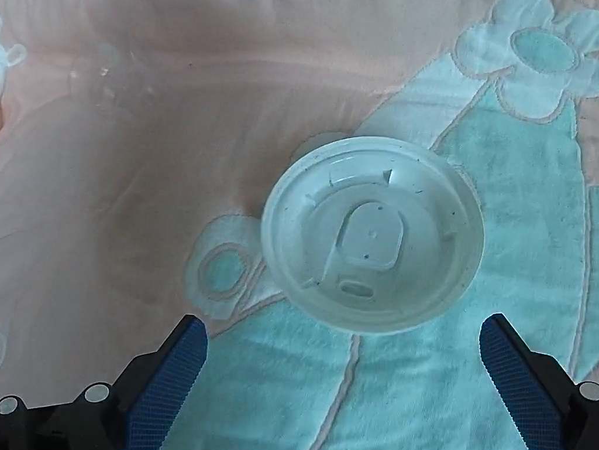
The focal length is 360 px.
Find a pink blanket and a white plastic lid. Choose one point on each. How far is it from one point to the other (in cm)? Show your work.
Pink blanket: at (154, 65), depth ~ 22.2 cm
White plastic lid: at (372, 231), depth ~ 16.8 cm
Gap across the image ~ 19.3 cm
Depth gap = 22.2 - 16.8 = 5.4 cm
Total distance = sqrt(gap across the image**2 + depth gap**2) = sqrt(19.3**2 + 5.4**2) = 20.0 cm
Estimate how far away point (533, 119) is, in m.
0.196
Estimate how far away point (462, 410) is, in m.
0.126
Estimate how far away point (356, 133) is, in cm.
19.8
